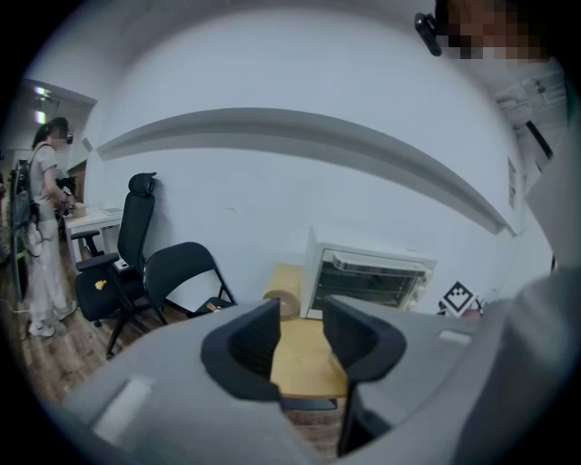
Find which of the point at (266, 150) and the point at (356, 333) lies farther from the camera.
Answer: The point at (266, 150).
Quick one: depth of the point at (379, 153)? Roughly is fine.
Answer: ~68 cm.
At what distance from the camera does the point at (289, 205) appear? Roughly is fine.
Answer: ~75 cm.
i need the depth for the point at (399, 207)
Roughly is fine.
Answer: ~73 cm.
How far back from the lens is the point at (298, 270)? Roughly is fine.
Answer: ~76 cm.
